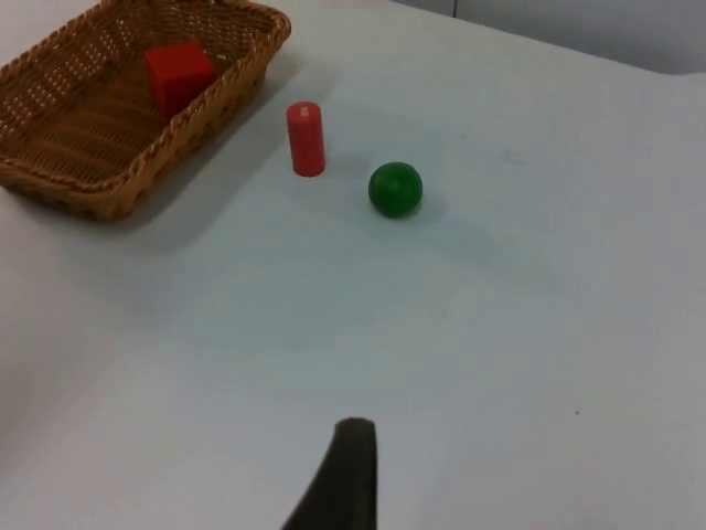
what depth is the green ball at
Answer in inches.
21.2 in.

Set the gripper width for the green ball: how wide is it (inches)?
1.7 in.

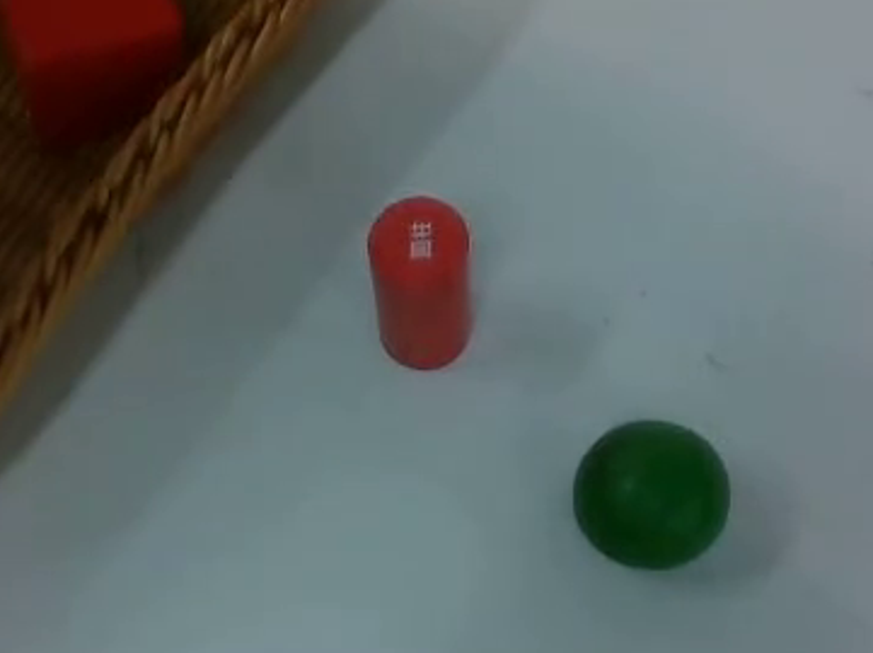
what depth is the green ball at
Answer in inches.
16.5 in.

